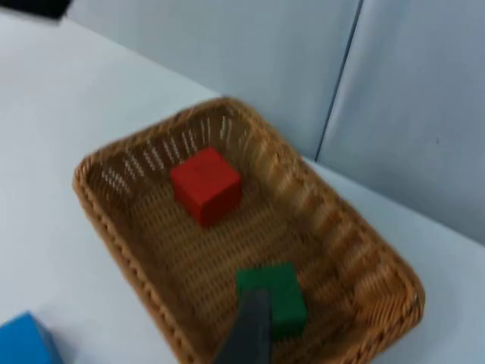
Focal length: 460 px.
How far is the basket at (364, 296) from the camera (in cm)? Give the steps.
Real size ≈ 19.3 cm
Endpoints: (148, 310), (332, 191)
Size in the image = √((332 − 148)² + (310 − 191)²) = 219 px
Depth = focal length × real size ÷ size in the image = 460 × 19.3 ÷ 219 = 40.5 cm
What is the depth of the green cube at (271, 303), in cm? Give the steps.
Real size ≈ 6.2 cm
Endpoints: (263, 266), (280, 338)
Size in the image = √((280 − 263)² + (338 − 266)²) = 74 px
Depth = focal length × real size ÷ size in the image = 460 × 6.2 ÷ 74 = 38.5 cm
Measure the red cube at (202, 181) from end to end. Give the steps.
Real size ≈ 6.8 cm
Endpoints: (184, 162), (230, 210)
Size in the image = √((230 − 184)² + (210 − 162)²) = 66 px
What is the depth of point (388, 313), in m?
0.378
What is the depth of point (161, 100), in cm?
56.7
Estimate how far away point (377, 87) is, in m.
0.438
